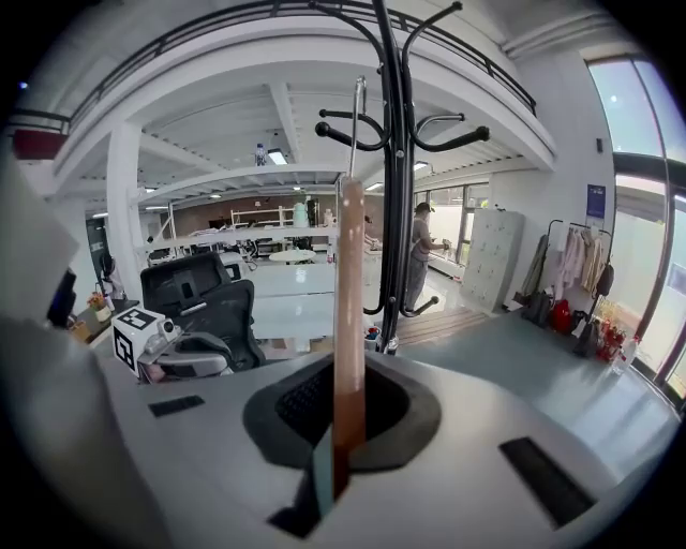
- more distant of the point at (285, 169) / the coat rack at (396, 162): The point at (285, 169).
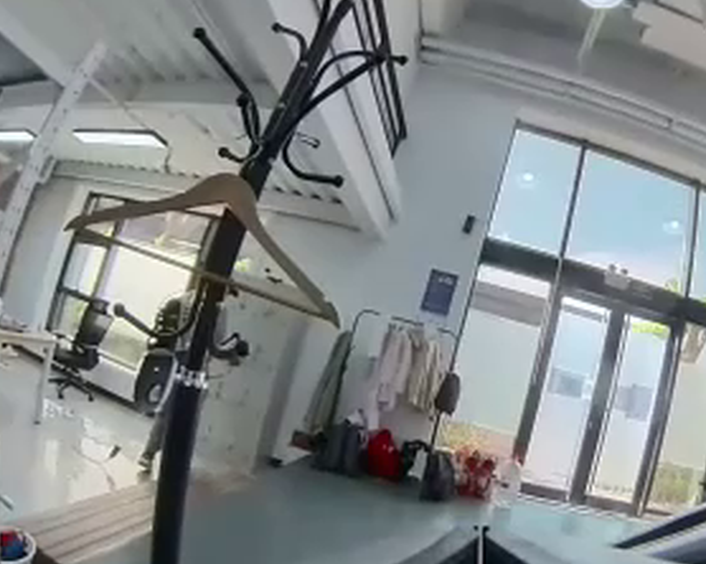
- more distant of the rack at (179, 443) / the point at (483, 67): The point at (483, 67).
